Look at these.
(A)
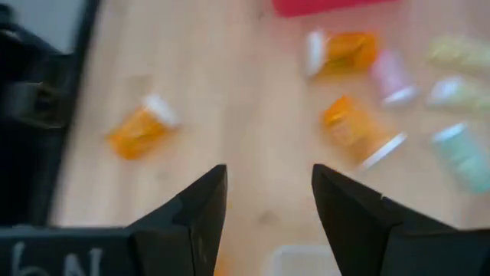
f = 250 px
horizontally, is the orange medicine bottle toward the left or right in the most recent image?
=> left
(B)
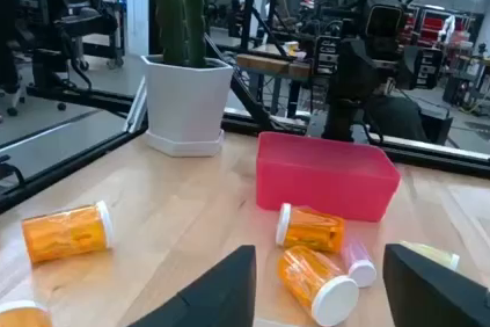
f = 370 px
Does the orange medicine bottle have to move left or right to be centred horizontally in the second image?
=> left
